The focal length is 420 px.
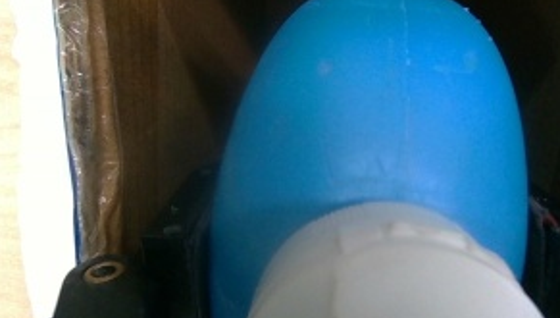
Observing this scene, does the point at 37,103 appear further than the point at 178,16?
Yes

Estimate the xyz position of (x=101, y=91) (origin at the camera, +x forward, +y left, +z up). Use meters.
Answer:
(0.070, 0.029, 0.011)

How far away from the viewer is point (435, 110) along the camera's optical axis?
0.070 m

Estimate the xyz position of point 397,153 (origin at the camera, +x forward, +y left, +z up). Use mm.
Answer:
(68, -20, 1)

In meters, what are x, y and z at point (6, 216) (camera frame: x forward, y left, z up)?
(0.280, 0.175, -0.037)

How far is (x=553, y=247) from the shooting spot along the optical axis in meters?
0.069

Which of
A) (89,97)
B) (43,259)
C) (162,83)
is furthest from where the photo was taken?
(43,259)

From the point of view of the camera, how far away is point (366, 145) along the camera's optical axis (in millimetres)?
69

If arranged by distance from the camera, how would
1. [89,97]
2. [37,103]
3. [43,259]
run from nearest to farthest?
[89,97], [37,103], [43,259]

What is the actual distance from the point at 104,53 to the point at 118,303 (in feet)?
0.127

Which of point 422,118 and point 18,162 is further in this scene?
point 18,162

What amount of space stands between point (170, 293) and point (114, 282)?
0.037 ft

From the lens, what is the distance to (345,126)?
70 millimetres

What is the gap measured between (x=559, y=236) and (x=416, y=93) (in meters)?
0.034

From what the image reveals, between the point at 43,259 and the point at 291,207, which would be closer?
the point at 291,207

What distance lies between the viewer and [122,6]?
0.074 meters

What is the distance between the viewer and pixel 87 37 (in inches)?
2.60

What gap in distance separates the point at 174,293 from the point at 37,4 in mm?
227

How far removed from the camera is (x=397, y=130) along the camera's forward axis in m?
0.069

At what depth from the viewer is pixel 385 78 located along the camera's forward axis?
2.80 inches

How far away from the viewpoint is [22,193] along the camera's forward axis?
26.4 cm

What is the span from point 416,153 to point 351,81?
0.016m
